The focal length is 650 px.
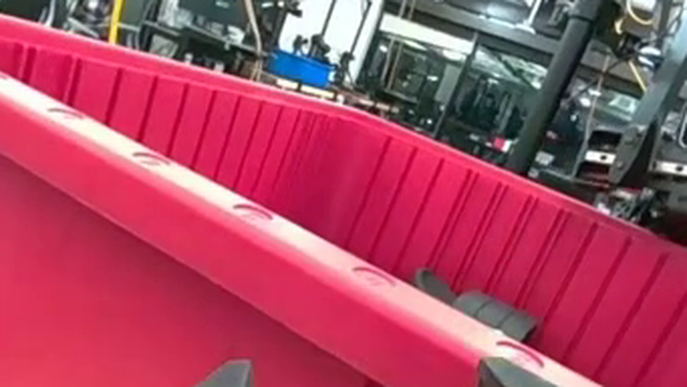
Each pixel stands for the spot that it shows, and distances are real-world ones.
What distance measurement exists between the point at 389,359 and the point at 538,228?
0.556 m

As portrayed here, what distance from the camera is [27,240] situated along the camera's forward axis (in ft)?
0.613

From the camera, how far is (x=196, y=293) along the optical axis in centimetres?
16.1

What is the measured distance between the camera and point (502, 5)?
4.885 m

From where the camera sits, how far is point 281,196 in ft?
2.207

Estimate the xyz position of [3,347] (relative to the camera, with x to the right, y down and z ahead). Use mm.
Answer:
(-106, 48, 193)

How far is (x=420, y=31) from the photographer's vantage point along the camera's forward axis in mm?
5059

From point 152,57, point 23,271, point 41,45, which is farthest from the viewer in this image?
point 152,57

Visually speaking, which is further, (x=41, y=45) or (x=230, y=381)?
(x=41, y=45)

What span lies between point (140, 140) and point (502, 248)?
386mm

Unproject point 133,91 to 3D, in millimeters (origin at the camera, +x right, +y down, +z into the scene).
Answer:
(-137, -65, 426)

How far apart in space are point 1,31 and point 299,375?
274 mm

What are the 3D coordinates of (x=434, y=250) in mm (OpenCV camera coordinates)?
(95, 62, 695)

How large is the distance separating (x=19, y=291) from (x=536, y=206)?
1.806 feet

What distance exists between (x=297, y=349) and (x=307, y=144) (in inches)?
21.81

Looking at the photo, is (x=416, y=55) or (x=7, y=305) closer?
(x=7, y=305)

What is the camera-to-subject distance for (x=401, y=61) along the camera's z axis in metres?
5.009

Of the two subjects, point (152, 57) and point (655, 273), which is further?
point (655, 273)

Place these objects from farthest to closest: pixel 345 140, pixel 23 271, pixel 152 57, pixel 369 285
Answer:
1. pixel 345 140
2. pixel 152 57
3. pixel 23 271
4. pixel 369 285

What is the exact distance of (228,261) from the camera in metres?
0.146

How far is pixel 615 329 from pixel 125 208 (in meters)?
0.550

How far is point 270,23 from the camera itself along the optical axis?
4.784 meters

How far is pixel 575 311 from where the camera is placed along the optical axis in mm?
625
